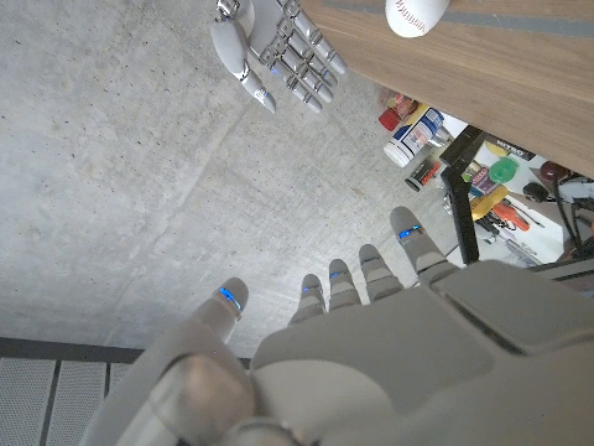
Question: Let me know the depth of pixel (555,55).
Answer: roughly 33.4 centimetres

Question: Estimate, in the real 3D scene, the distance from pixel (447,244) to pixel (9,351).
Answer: roughly 250.6 centimetres

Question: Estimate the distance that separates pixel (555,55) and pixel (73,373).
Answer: roughly 164.1 centimetres

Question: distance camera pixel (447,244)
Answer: roughly 208.6 centimetres

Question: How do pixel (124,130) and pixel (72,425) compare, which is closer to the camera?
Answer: pixel (124,130)

